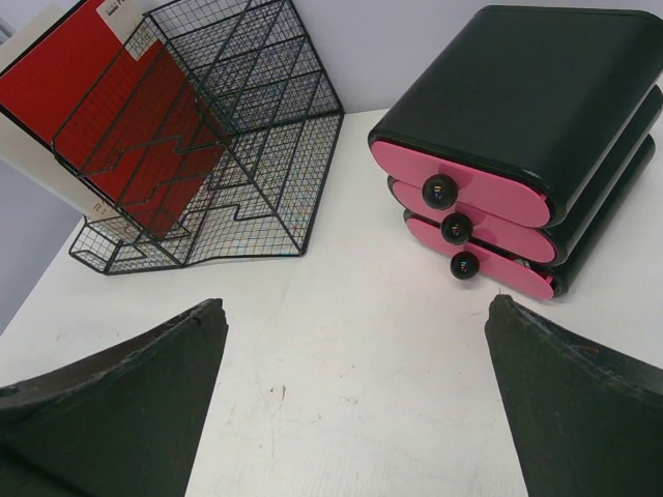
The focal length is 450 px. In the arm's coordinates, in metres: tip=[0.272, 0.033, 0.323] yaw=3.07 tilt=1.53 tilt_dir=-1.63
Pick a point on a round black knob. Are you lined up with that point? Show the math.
Round black knob: pixel (440, 186)
Where the gripper would land if it went straight down: (494, 475)
Gap right in the picture ≈ 0.014 m (as if seen from straight overhead; perspective puts the point's pixel left of the landing spot)
Gap up in the picture ≈ 0.185 m
Picture right, in the arm's axes = (cos(yaw), sin(yaw)) = (cos(3.07), sin(3.07)) = (-0.997, 0.072)
Picture up, in the arm's axes = (-sin(yaw), cos(yaw)) = (-0.072, -0.997)
Move = gap right * picture right + gap up * picture up = 0.014 * (-0.997, 0.072) + 0.185 * (-0.072, -0.997) = (-0.027, -0.183) m
Target = tip + move = (0.272, 0.033) + (-0.027, -0.183) = (0.245, -0.150) m
Distance to move = sqrt((-0.027)^2 + (-0.183)^2) = 0.185 m
Lined up (within 0.02 m)? 0.185 >= 0.02, so no
